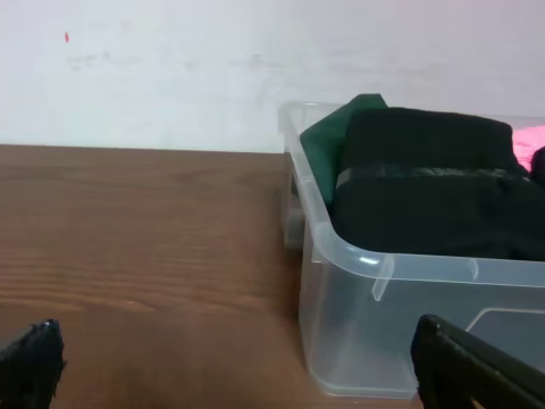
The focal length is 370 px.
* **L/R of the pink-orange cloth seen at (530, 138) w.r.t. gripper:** right
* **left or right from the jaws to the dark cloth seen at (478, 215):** right
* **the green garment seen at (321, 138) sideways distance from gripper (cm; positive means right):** +8.3
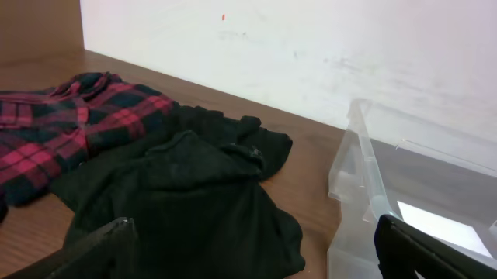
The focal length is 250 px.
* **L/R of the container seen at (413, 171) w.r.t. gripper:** right
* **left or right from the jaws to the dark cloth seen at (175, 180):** left
